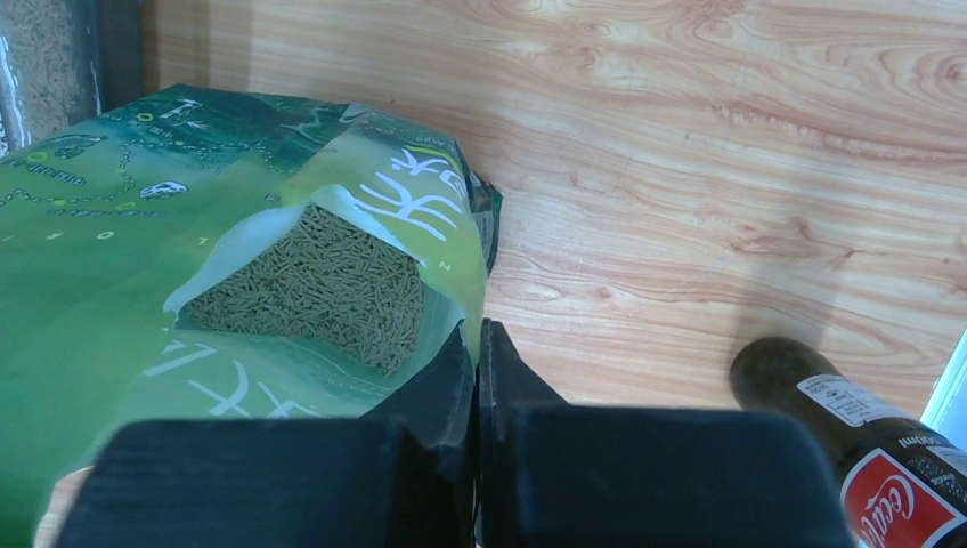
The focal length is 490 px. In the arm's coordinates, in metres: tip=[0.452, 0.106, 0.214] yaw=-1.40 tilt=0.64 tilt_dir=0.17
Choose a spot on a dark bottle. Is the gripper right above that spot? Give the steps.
Dark bottle: at (898, 462)
Where the gripper would land: (472, 231)
Error right in the image ≈ 0.201 m
Error up in the image ≈ -0.089 m
Image right, in the arm's axes = (cos(yaw), sin(yaw)) = (cos(-1.40), sin(-1.40)) = (0.170, -0.985)
Image up, in the arm's axes = (-sin(yaw), cos(yaw)) = (0.985, 0.170)
Move = error right × image right + error up × image up = 0.201 × (0.170, -0.985) + (-0.089) × (0.985, 0.170) = (-0.053, -0.213) m
New position = tip + move = (0.452, 0.106) + (-0.053, -0.213) = (0.399, -0.107) m
Distance to move = √((-0.053)² + (-0.213)²) = 0.219 m
Lined up (within 0.02 m)? 0.219 ≥ 0.02, so no
